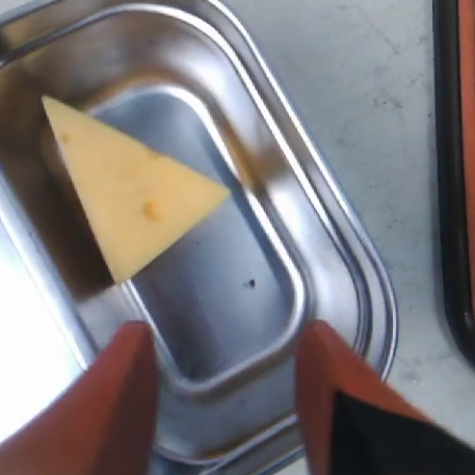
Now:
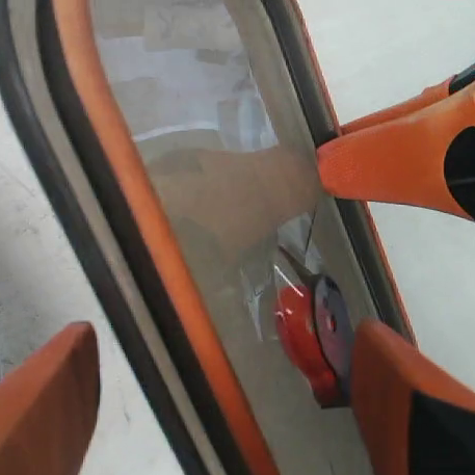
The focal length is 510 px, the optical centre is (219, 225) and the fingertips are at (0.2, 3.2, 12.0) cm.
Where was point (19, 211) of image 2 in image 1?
[378, 75]
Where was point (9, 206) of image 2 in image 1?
[366, 68]
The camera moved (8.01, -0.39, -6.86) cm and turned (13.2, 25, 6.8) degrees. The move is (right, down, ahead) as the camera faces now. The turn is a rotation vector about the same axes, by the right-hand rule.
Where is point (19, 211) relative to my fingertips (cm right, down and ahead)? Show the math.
Match in image 1: (378, 75)
Lens distortion: small
Without the rotation = (378, 75) rotated by (-13.2, -25, -6.8) degrees = (137, 197)
Disparity in x = 137 - 19 = 118 px
Pixels from centre = 137 - 219 = -82 px
Depth = (focal length * move right - pixels from centre * move ahead) / disparity = (510 * 8.01 - (-82) * (-6.86)) / 118 = (4085.1 - 562.52) / 118 = 3522.58 / 118 = 29.9 cm
Right of the camera = (x - centre x) * depth / focal length = (19 - 219) * 29.9 / 510 = -11.7 cm
Down from the camera = (y - centre y) * depth / focal length = (211 - 225) * 29.9 / 510 = -0.8 cm
From the fingertips = (right, down, depth) - fingertips = (-11.7, -0.8, 29.9) - (0.2, 3.2, 12.0) = (-11.9, -4.0, 17.9) cm
Between the fingers? no
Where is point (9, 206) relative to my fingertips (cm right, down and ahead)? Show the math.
Match in image 1: (366, 68)
Lens distortion: small
Without the rotation = (366, 68) rotated by (-13.2, -25, -6.8) degrees = (126, 191)
Disparity in x = 126 - 9 = 117 px
Pixels from centre = 126 - 219 = -93 px
Depth = (focal length * move right - pixels from centre * move ahead) / disparity = (510 * 8.01 - (-93) * (-6.86)) / 117 = (4085.1 - 637.98) / 117 = 3447.12 / 117 = 29.5 cm
Right of the camera = (x - centre x) * depth / focal length = (9 - 219) * 29.5 / 510 = -12.1 cm
Down from the camera = (y - centre y) * depth / focal length = (206 - 225) * 29.5 / 510 = -1.1 cm
From the fingertips = (right, down, depth) - fingertips = (-12.1, -1.1, 29.5) - (0.2, 3.2, 12.0) = (-12.3, -4.3, 17.5) cm
Between the fingers? no
